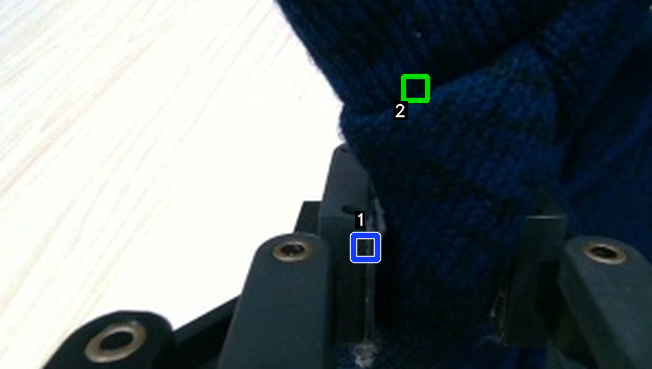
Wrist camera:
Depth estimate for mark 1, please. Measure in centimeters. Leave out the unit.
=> 8.2
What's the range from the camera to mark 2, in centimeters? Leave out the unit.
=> 6.7
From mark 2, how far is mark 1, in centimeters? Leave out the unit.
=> 2.9
